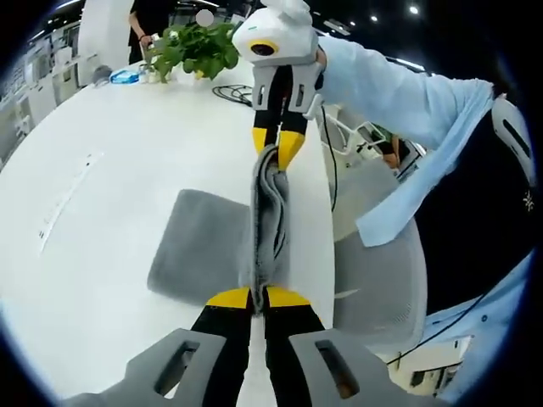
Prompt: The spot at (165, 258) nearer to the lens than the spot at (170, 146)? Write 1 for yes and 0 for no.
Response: 1

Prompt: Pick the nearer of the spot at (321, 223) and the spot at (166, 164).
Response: spot at (166, 164)

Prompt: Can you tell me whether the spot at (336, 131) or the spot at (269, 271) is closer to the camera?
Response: spot at (269, 271)

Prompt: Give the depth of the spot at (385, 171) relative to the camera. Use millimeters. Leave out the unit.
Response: 366

